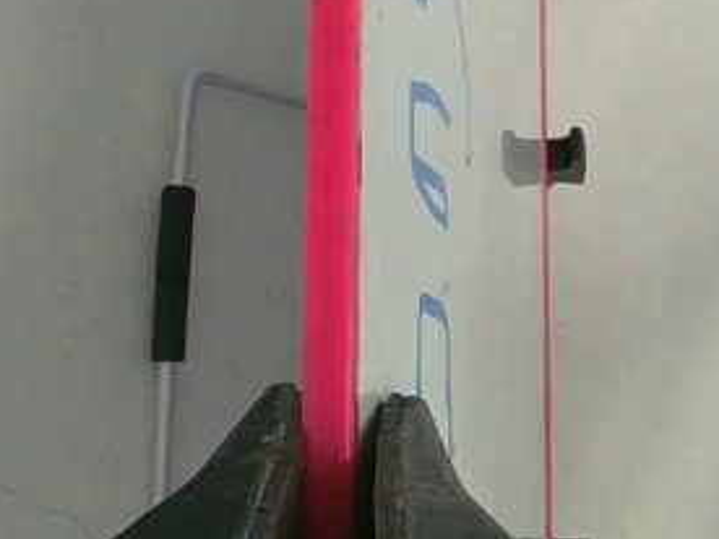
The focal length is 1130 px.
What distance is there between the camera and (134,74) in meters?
0.344

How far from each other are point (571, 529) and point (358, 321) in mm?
344

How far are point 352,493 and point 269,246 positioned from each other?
0.252 m

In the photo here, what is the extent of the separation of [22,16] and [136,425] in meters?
0.122

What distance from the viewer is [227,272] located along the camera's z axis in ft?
1.172

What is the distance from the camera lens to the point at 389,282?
0.482 feet

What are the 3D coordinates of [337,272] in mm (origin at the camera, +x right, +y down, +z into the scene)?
(-2, 0, 127)

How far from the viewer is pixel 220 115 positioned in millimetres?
363

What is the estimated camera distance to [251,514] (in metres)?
0.098

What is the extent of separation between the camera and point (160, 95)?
0.349 meters

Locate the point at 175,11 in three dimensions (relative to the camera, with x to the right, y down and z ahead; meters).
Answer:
(-0.057, -0.081, 0.356)

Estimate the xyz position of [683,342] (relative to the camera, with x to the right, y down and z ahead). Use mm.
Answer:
(148, 33, 510)

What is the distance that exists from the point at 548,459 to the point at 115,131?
21.4cm

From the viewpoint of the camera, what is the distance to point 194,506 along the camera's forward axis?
101 millimetres

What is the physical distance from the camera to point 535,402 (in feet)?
1.442

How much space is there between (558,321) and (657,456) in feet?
0.279

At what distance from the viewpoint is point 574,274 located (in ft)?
1.529
